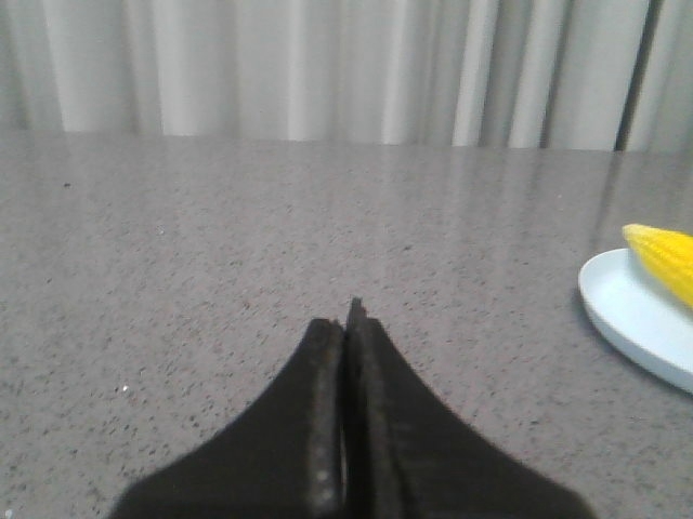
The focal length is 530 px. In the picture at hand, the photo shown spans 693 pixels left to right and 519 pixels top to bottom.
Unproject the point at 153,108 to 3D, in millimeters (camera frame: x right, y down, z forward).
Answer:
(-271, -177, 744)

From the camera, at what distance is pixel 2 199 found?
1.668 feet

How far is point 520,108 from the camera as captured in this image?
0.768 meters

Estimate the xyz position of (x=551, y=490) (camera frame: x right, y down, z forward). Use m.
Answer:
(0.023, 0.029, 0.061)

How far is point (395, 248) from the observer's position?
45.4cm

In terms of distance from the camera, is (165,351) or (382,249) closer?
(165,351)

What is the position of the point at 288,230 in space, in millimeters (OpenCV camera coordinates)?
(-53, -4, 475)

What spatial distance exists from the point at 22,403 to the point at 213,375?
0.094 m

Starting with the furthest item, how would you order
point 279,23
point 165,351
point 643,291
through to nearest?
point 279,23
point 643,291
point 165,351

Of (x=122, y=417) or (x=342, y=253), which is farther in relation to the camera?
(x=342, y=253)

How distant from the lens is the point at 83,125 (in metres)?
0.732

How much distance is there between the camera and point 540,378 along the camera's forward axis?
0.309m

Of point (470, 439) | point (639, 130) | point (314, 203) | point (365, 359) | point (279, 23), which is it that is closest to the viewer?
point (470, 439)

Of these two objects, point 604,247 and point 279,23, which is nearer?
point 604,247

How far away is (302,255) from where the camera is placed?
0.433 meters

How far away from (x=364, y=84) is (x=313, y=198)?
27.1 centimetres

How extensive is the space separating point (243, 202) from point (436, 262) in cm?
20.9

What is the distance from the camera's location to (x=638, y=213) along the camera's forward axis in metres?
0.558

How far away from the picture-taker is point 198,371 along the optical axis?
300 millimetres

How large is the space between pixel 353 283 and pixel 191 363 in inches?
5.36

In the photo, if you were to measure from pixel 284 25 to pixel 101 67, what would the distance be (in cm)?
25.1

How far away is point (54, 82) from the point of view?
2.320 feet

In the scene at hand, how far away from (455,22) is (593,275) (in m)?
0.453
